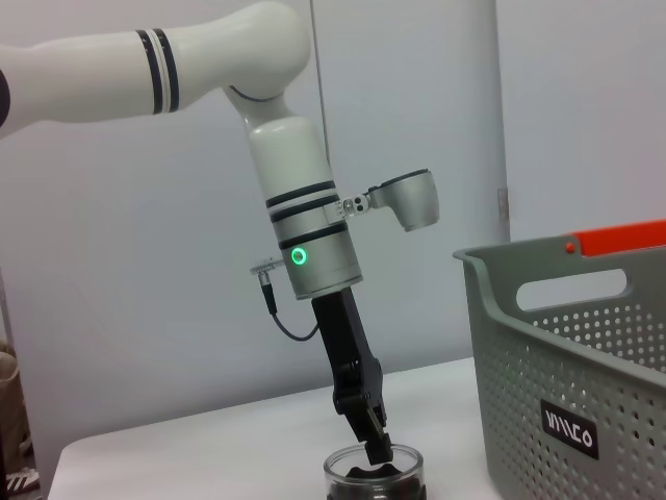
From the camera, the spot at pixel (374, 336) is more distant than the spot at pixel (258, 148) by 0.381 meters.
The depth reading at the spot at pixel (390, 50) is 0.815 meters.
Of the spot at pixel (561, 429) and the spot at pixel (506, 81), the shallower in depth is the spot at pixel (561, 429).
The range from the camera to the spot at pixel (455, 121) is 0.849 meters.
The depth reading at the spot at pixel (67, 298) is 0.754 meters.
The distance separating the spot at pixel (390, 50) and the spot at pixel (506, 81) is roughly 0.158 meters.
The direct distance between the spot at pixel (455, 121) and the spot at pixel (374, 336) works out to 0.311 meters.
